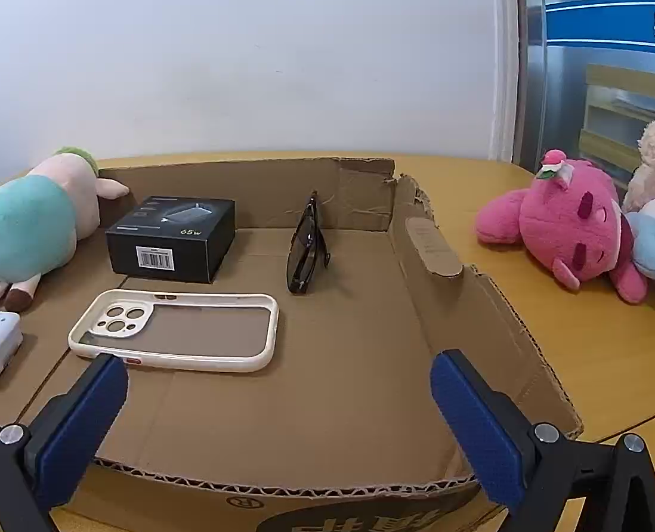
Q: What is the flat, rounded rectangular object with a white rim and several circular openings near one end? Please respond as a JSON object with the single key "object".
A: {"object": "phone case"}
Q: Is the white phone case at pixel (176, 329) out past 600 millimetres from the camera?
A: no
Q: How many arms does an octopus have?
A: An octopus has eight arms.
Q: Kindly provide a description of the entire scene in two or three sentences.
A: A cut-down cardboard box rests on a wooden surface and contains a black box, a pale-rimmed phone case and a dark, glossy item that resembles folded sunglasses. Plush toys are visible on the left and right sides, and a plain white wall stands behind. Two gripper fingers with blue pads appear at the lower edge of the view.
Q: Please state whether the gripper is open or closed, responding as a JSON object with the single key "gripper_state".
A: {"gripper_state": "open"}
